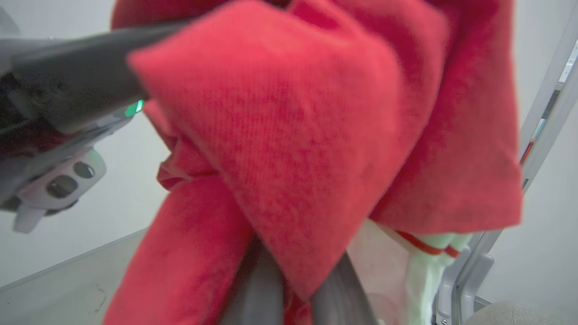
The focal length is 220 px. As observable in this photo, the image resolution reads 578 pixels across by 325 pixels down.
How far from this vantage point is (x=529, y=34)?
530mm

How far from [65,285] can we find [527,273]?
133.5cm

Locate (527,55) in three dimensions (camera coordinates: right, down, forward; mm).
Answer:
(628, -281, 543)

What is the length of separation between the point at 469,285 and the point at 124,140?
116.0cm

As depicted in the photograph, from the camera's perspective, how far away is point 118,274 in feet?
2.132

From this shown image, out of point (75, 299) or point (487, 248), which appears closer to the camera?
point (75, 299)

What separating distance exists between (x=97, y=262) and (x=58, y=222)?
6.75 inches

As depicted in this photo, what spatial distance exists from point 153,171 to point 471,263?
1.073 m

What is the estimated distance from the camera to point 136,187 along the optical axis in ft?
2.324

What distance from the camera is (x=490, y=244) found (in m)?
0.656

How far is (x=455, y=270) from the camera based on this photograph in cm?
70.9

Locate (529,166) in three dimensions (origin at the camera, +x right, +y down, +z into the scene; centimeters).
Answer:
(66.3, 1.2, 58.0)

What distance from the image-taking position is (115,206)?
67.6 centimetres

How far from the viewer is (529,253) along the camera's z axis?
0.606m

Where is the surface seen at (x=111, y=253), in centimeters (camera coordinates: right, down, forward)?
(-58.1, 30.0, 70.7)

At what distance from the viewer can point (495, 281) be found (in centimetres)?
66.3

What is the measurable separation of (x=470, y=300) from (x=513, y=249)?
215 millimetres

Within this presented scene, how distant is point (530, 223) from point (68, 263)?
1.367m

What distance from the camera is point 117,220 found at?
69.4cm
